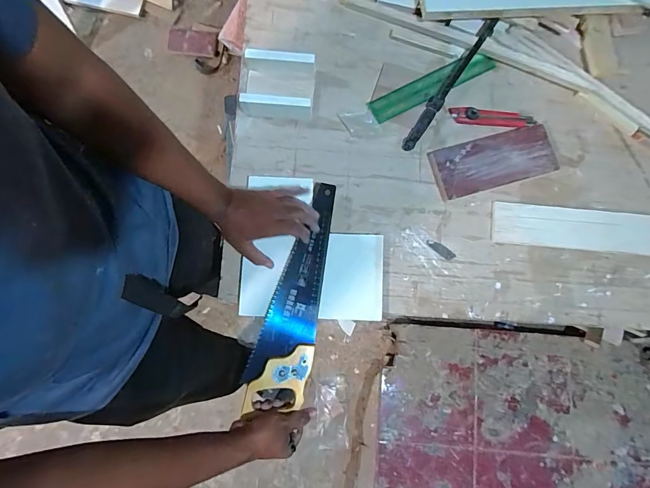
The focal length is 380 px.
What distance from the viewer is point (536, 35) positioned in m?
0.72

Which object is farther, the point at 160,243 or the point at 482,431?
the point at 482,431

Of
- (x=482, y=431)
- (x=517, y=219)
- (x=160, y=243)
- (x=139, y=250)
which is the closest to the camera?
(x=139, y=250)

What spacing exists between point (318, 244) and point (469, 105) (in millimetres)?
390

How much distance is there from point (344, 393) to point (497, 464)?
1.673ft

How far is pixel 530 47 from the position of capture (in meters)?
0.71

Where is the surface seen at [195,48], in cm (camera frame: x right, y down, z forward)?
(-52.2, -78.6, 151.6)

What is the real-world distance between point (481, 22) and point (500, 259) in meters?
0.44

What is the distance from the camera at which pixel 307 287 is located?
0.63 m

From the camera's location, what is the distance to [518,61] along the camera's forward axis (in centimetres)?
70.6

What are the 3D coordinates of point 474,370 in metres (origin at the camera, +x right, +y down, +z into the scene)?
(0.479, 0.405, 1.199)

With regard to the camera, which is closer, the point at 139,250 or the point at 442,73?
the point at 139,250

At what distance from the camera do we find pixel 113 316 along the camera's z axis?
40.2 centimetres

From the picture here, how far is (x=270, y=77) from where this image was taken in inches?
27.57

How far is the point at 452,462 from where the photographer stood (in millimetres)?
1150

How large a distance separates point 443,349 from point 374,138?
0.79 m

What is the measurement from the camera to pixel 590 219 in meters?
0.66

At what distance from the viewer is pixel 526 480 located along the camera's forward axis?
1148mm

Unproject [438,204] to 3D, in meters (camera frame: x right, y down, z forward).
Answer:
(0.202, -0.070, 0.672)

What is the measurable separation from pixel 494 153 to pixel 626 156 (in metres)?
0.25

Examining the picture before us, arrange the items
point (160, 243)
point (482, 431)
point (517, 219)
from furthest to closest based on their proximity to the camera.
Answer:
point (482, 431)
point (517, 219)
point (160, 243)

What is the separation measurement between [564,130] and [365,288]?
480mm

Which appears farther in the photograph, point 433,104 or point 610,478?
point 610,478
